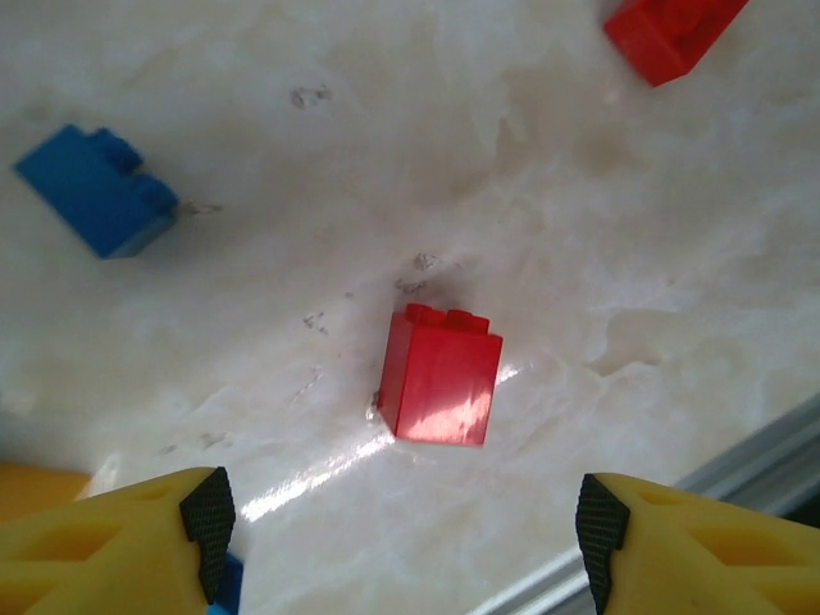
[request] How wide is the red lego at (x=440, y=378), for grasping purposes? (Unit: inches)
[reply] 1.6 inches
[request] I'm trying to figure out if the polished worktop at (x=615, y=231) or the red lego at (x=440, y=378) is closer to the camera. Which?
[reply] the red lego
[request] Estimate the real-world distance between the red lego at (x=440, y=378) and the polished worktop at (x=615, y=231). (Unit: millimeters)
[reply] 103 millimeters
